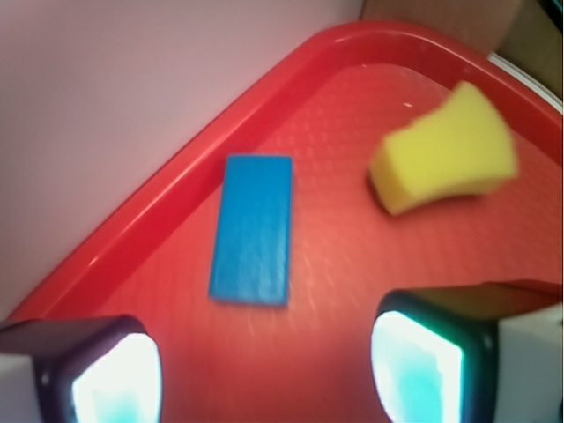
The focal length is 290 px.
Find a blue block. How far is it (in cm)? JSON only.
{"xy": [254, 229], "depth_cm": 12.5}
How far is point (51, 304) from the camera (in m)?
0.115
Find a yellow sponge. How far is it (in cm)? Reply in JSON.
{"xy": [444, 152], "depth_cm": 11.2}
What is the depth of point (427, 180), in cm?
11.0
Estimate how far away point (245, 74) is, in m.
0.143
